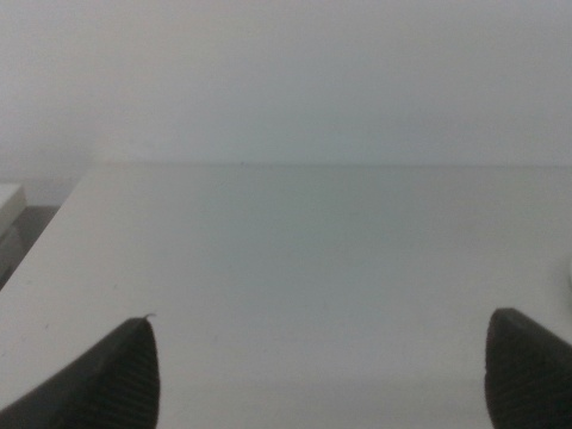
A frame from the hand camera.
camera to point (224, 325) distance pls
15in

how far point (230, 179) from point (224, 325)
10in

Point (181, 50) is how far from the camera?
23in

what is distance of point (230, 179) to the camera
25in

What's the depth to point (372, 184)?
24in

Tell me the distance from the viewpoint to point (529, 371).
4in

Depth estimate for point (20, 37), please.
23in

